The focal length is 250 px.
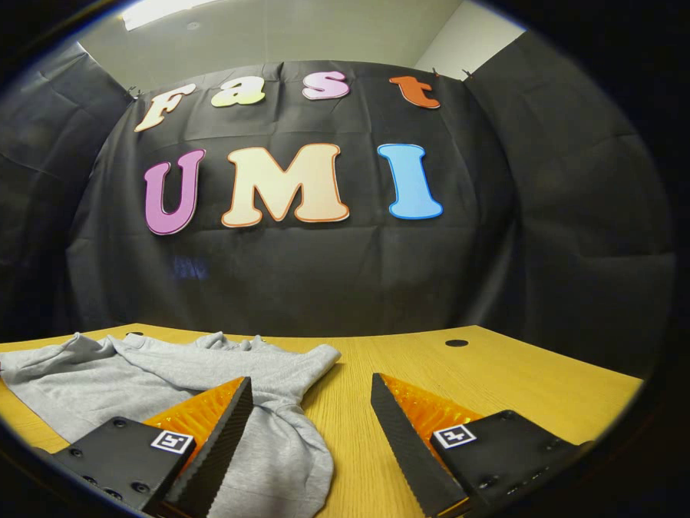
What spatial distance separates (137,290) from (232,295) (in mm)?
404

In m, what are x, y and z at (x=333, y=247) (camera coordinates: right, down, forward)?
(-0.031, -0.037, 0.670)

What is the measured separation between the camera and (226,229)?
2.172 feet

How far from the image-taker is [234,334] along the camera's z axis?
0.651 metres

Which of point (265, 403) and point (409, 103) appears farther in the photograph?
point (409, 103)

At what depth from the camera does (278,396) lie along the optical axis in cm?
25.1

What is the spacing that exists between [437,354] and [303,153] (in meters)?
0.711

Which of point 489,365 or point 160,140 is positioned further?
point 160,140

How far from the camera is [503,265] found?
698mm

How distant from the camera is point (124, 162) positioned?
25.69 inches

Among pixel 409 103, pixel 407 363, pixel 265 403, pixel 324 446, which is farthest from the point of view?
pixel 409 103

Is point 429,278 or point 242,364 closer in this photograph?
point 242,364

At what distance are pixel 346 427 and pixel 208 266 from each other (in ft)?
2.072

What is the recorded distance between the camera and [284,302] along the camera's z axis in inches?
25.97

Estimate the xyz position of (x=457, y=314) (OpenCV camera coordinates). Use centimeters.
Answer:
(34.6, 18.5, 67.7)

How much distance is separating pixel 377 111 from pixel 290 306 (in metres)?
0.787

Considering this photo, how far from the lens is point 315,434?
0.187m

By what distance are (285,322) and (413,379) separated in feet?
1.375

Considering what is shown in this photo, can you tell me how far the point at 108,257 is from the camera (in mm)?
630

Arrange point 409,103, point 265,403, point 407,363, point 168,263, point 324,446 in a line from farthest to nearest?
point 409,103, point 168,263, point 407,363, point 265,403, point 324,446

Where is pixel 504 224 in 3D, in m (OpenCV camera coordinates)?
(0.551, -0.138, 0.704)

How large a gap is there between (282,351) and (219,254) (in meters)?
0.390

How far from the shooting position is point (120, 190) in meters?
0.646
